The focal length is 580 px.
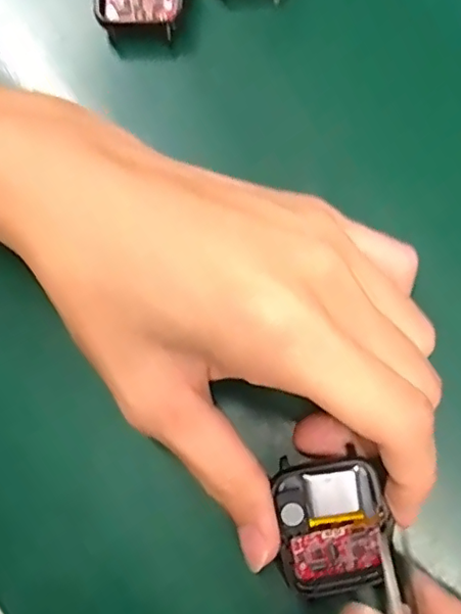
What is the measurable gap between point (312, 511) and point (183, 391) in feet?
0.20

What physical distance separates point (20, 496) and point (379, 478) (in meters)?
0.13

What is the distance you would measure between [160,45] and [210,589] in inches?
8.50

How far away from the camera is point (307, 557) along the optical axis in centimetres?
19.0

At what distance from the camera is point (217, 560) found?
0.669ft

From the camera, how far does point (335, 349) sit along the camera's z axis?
0.496ft

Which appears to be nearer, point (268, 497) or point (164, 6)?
point (268, 497)

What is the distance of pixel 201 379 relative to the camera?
0.604ft

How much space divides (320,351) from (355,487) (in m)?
0.07

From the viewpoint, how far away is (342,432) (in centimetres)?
19.4

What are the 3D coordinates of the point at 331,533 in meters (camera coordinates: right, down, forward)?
(0.035, 0.077, 0.190)

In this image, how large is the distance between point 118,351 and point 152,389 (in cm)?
1.5

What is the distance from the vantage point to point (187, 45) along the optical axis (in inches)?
10.28

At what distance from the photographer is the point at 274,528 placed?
185 millimetres

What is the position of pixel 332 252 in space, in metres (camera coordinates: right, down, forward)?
(0.030, -0.015, 0.167)

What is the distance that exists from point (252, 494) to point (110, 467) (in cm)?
6.0

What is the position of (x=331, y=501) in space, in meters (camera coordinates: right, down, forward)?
(0.035, 0.066, 0.190)

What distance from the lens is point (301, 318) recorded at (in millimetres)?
149

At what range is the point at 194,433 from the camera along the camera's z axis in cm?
18.2
